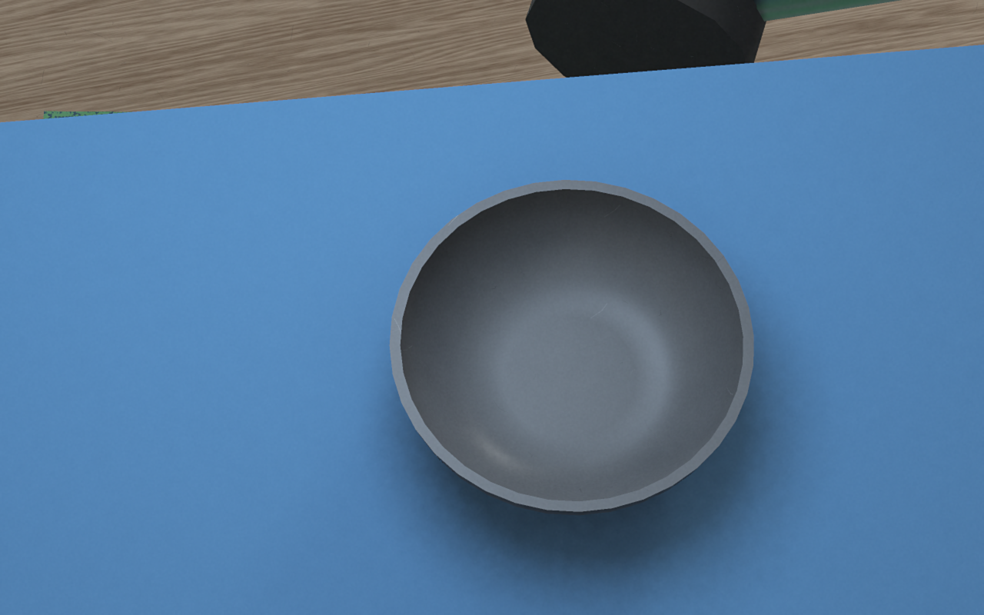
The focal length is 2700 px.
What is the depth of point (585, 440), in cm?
76.7
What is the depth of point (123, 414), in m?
0.77
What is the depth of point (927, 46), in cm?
223.9
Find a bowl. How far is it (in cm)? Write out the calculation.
Pixel: (571, 347)
Edges: (448, 223), (695, 470)
Apparent size = √((695 - 448)² + (470 - 223)²) = 349 px
Actual size ≈ 10.1 cm
Depth = focal length · actual size / apparent size = 2700 · 10.1 / 349 = 78.1 cm
